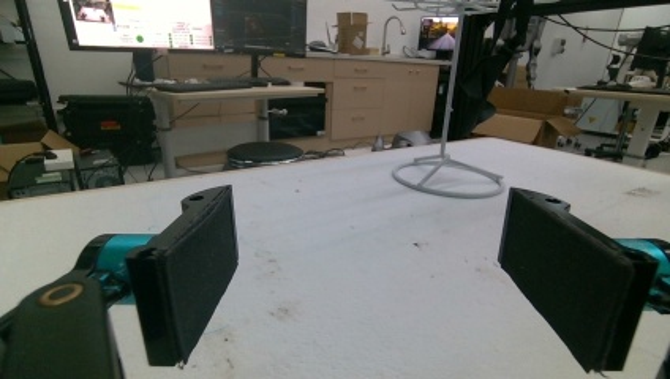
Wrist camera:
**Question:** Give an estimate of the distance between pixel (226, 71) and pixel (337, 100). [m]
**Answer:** 0.97 metres

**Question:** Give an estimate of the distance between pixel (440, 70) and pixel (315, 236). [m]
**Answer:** 3.65 metres

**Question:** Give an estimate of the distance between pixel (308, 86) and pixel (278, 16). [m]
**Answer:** 0.98 metres

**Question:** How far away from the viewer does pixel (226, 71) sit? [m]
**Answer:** 2.44 metres

